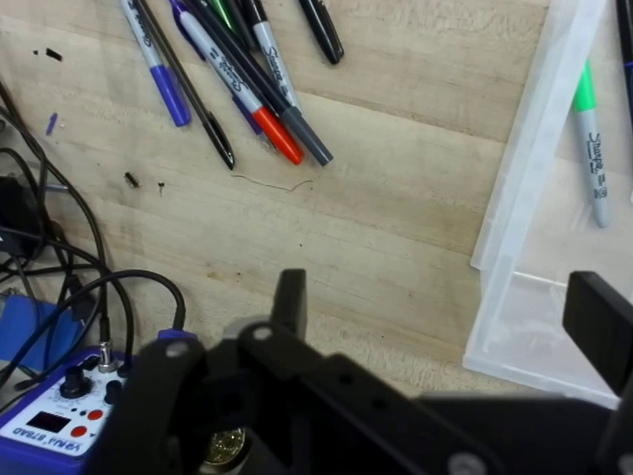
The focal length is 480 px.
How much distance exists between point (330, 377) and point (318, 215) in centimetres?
31.7

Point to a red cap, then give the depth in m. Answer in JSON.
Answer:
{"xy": [278, 134], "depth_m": 0.371}

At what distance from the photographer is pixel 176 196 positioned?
1.430 feet

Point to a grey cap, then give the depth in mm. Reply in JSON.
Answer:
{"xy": [308, 134], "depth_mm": 362}

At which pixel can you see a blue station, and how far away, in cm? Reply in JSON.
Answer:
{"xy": [48, 431], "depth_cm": 41.2}

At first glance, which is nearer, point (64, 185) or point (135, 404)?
point (135, 404)

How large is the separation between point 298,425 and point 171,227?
1.240ft

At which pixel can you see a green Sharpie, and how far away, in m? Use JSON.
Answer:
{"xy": [591, 145], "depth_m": 0.315}

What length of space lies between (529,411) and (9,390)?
0.565 meters

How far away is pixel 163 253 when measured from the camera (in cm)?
46.1

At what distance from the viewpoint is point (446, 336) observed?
41.1 centimetres

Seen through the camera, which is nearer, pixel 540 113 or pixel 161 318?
pixel 540 113

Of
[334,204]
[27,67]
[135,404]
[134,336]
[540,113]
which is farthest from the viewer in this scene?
[134,336]

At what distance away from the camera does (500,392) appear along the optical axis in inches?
16.38

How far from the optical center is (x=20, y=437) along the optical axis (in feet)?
1.326

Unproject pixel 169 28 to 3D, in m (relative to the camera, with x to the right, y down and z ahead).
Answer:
(-0.113, -0.163, 0.385)

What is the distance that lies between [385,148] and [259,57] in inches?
4.62

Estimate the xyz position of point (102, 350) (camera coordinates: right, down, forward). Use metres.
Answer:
(-0.206, 0.109, 0.481)

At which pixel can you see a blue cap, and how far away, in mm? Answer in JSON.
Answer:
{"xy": [172, 95], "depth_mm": 393}

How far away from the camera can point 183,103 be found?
1.306 feet

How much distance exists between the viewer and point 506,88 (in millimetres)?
333

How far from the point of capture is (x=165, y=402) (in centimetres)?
9.2
